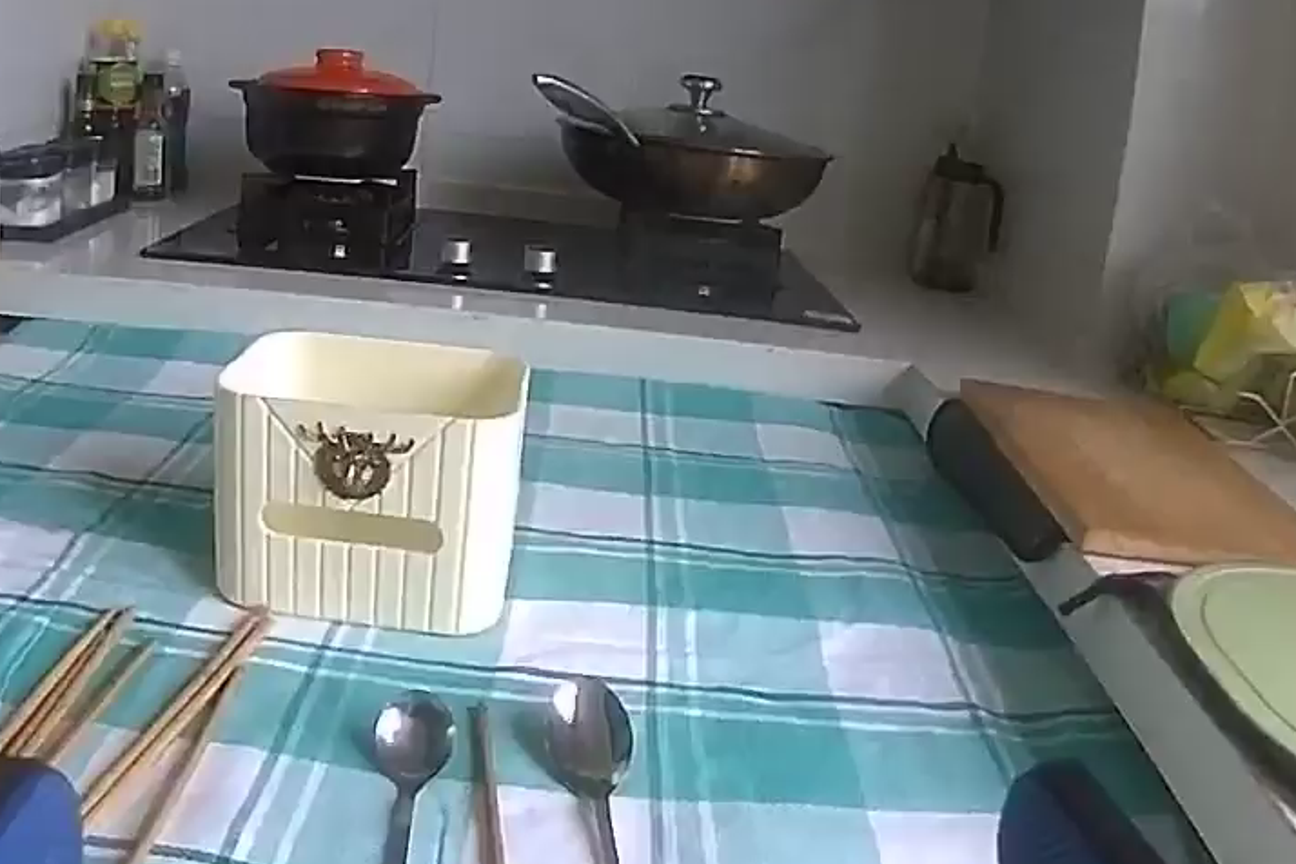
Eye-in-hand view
[request] To fix the centring error on the wooden board near (1133,476), should the camera be rotated right or left?
(A) left
(B) right
[reply] B
[request] Which side should I shove the cream utensil holder near (367,467) from, right or left, so it slides out of the frame across the closer side edge?
(A) right
(B) left
[reply] A
